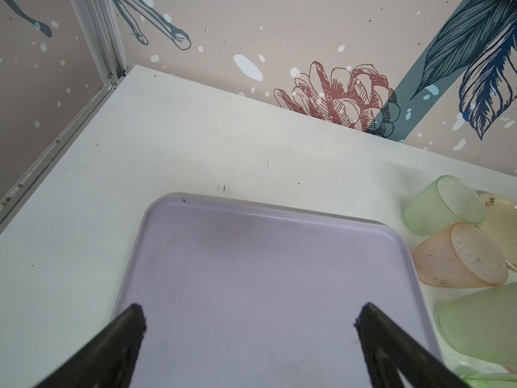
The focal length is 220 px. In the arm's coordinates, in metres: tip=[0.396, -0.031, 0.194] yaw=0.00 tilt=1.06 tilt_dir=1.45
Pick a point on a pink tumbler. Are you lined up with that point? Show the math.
Pink tumbler: pixel (458, 255)
Going straight down, the gripper lands at: (216, 331)
Error right in the image: about 0.272 m
Error up in the image: about 0.067 m
Image right, in the arm's axes = (cos(yaw), sin(yaw)) = (cos(0.00), sin(0.00)) = (1.000, 0.000)
Image up, in the arm's axes = (-sin(yaw), cos(yaw)) = (0.000, 1.000)
Move = error right * image right + error up * image up = 0.272 * (1.000, 0.000) + 0.067 * (0.000, 1.000) = (0.272, 0.067) m
New position = tip + move = (0.396, -0.031) + (0.272, 0.067) = (0.668, 0.036) m
Length of the move = sqrt(0.272^2 + 0.067^2) = 0.280 m
Lined up (within 0.02 m)? 0.280 >= 0.02, so no
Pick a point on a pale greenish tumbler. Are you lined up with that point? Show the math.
Pale greenish tumbler: pixel (441, 204)
Going straight down, the gripper lands at: (216, 331)
Error right in the image: about 0.288 m
Error up in the image: about 0.133 m
Image right, in the arm's axes = (cos(yaw), sin(yaw)) = (cos(0.00), sin(0.00)) = (1.000, 0.000)
Image up, in the arm's axes = (-sin(yaw), cos(yaw)) = (0.000, 1.000)
Move = error right * image right + error up * image up = 0.288 * (1.000, 0.000) + 0.133 * (0.000, 1.000) = (0.288, 0.133) m
New position = tip + move = (0.396, -0.031) + (0.288, 0.133) = (0.684, 0.102) m
Length of the move = sqrt(0.288^2 + 0.133^2) = 0.317 m
Lined up (within 0.02 m)? 0.317 >= 0.02, so no
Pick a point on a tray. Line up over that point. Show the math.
Tray: pixel (276, 268)
Going straight down, the gripper lands at: (216, 331)
Error right in the image: about 0.073 m
Error up in the image: about 0.066 m
Image right, in the arm's axes = (cos(yaw), sin(yaw)) = (cos(0.00), sin(0.00)) = (1.000, 0.000)
Image up, in the arm's axes = (-sin(yaw), cos(yaw)) = (0.000, 1.000)
Move = error right * image right + error up * image up = 0.073 * (1.000, 0.000) + 0.066 * (0.000, 1.000) = (0.073, 0.066) m
New position = tip + move = (0.396, -0.031) + (0.073, 0.066) = (0.469, 0.035) m
Length of the move = sqrt(0.073^2 + 0.066^2) = 0.098 m
Lined up before the move (within 0.02 m)? 0.098 >= 0.02, so no
